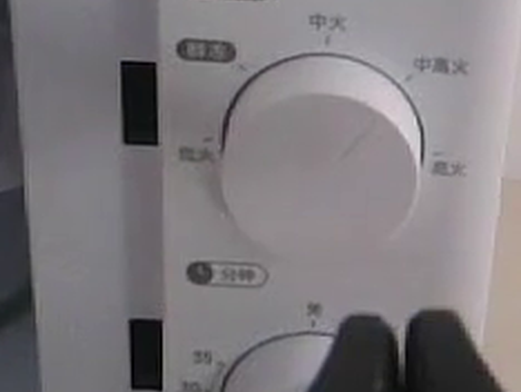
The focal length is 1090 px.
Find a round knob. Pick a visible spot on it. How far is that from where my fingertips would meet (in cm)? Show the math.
Where the fingertips would meet: pixel (396, 390), depth ≈ 12.0 cm
Round knob: pixel (323, 145), depth ≈ 23.3 cm
Forward = object depth − fingertip depth = 23.3 − 12.0 = 11.3 cm
Right of the fingertips ≈ -1.6 cm
Down from the fingertips ≈ -2.2 cm
Straight-line distance = √(forward² + right² + down²) = √(11.3² + (-1.6)² + (-2.2)²) = 11.6 cm
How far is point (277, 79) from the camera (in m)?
0.236
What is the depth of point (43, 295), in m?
0.306
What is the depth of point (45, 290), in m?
0.305
